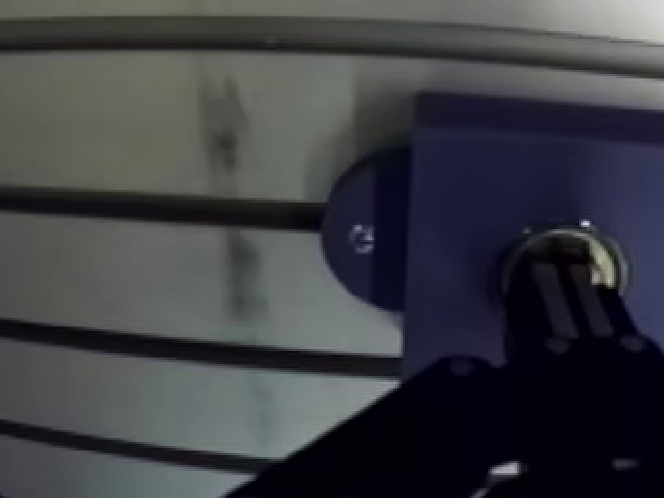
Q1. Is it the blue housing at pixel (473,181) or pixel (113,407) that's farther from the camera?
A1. pixel (113,407)

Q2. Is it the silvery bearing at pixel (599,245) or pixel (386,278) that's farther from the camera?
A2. pixel (386,278)

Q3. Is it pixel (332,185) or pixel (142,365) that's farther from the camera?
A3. pixel (142,365)

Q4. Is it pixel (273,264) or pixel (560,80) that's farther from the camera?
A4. pixel (273,264)

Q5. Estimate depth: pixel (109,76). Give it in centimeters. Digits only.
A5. 18.8

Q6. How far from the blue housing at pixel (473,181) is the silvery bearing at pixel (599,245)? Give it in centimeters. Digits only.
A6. 3.4

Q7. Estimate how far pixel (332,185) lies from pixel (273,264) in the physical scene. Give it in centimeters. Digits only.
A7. 3.1

